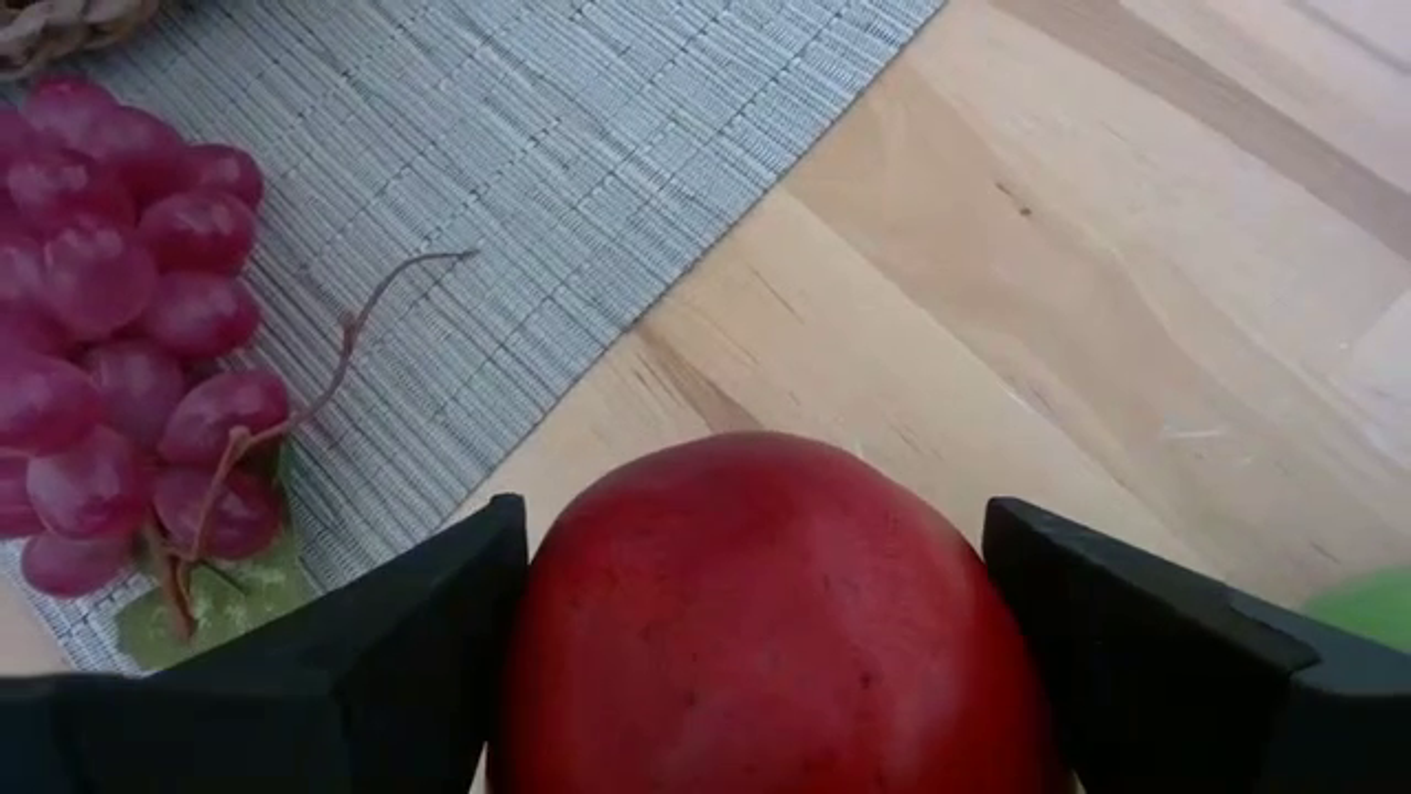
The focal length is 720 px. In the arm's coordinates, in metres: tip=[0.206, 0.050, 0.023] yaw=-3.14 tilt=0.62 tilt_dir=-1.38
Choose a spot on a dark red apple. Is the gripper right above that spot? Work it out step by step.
Dark red apple: at (772, 618)
Going straight down, the gripper lands at: (770, 522)
Error right in the image ≈ 0.001 m
Error up in the image ≈ -0.013 m
Image right, in the arm's axes = (cos(yaw), sin(yaw)) = (cos(-3.14), sin(-3.14)) = (-1.000, -0.002)
Image up, in the arm's axes = (-sin(yaw), cos(yaw)) = (0.002, -1.000)
Move = error right × image right + error up × image up = 0.001 × (-1.000, -0.002) + (-0.013) × (0.002, -1.000) = (-0.001, 0.013) m
New position = tip + move = (0.206, 0.050) + (-0.001, 0.013) = (0.205, 0.063) m
Distance to move = √((-0.001)² + 0.013²) = 0.013 m
Lined up (within 0.02 m)? 0.013 < 0.02, so yes
